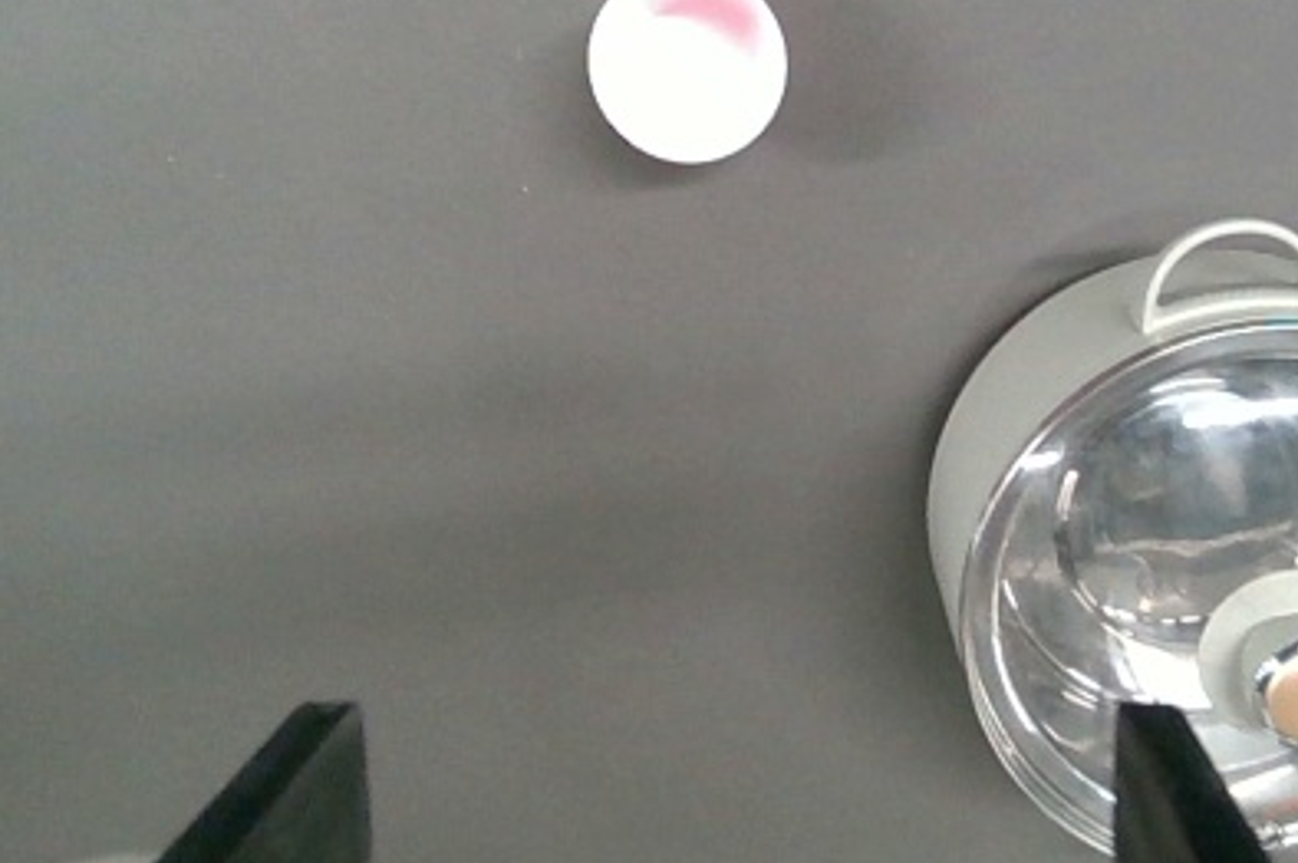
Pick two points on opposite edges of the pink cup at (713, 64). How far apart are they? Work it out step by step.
True size: about 8.1 cm
Edge pixels: (588, 64), (785, 64)
Apparent size = 785 - 588 = 197 px
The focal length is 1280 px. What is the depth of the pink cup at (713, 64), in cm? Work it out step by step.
Depth = focal length * true size / apparent size = 1280 * 8.1 / 197 = 52.6 cm
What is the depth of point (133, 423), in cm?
61.4
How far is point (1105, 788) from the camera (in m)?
0.529
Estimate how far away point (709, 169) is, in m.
0.585
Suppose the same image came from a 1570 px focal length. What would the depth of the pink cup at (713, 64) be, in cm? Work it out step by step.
Depth = focal length * true size / apparent size = 1570 * 8.1 / 197 = 64.6 cm
